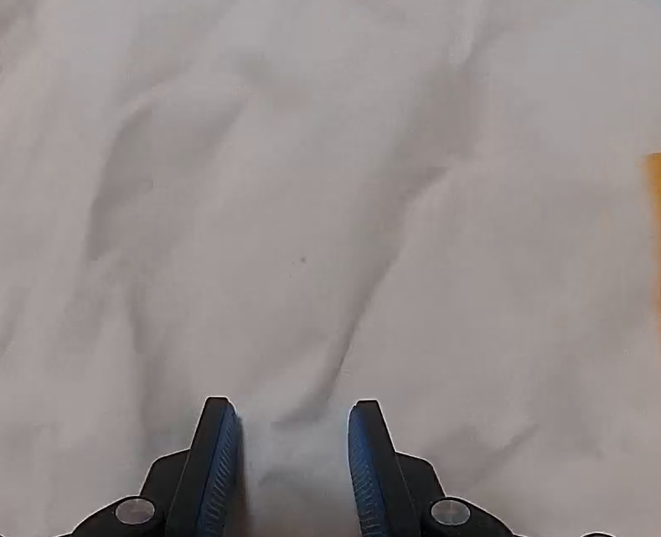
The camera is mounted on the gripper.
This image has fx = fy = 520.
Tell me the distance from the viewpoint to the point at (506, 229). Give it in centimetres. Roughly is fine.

roughly 15 centimetres

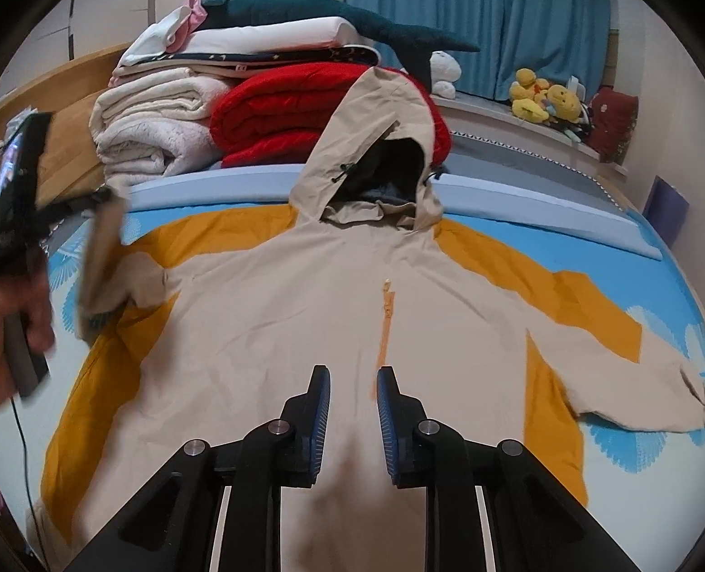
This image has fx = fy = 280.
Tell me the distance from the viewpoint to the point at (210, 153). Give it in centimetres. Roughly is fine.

roughly 64 centimetres

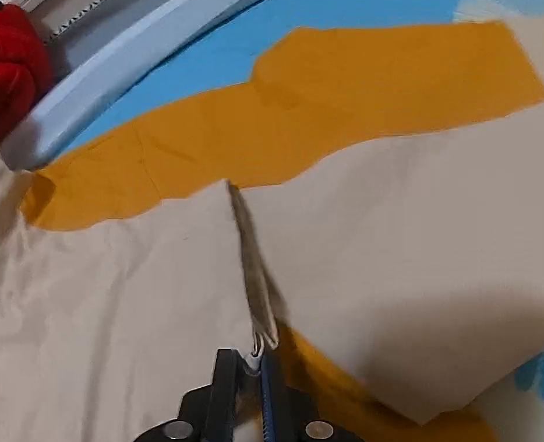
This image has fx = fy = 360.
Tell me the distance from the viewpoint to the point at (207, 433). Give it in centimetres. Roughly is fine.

roughly 7 centimetres

